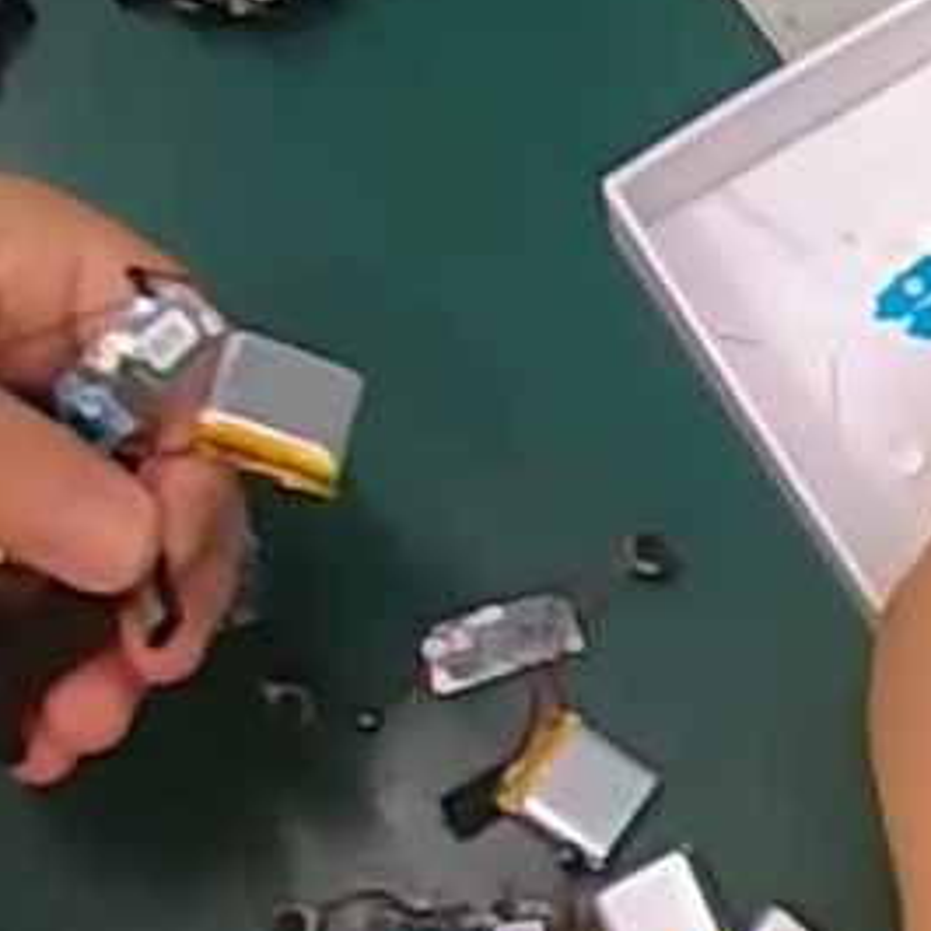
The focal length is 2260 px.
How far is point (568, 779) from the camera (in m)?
0.401
